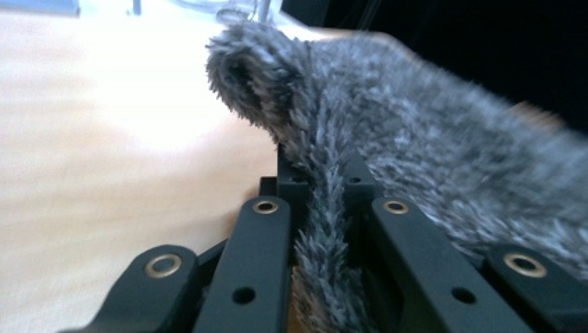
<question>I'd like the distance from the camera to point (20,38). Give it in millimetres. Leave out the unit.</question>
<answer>279</answer>
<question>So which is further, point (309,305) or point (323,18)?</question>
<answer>point (323,18)</answer>
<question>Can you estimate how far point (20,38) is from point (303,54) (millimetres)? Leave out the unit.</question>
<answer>325</answer>
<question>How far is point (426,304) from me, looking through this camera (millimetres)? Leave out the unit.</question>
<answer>51</answer>
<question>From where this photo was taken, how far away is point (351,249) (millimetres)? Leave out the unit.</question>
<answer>86</answer>
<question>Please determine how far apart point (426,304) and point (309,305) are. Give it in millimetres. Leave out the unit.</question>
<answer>37</answer>
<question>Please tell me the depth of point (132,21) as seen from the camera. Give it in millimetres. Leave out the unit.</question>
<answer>357</answer>
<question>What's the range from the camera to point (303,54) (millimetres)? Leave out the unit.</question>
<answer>100</answer>
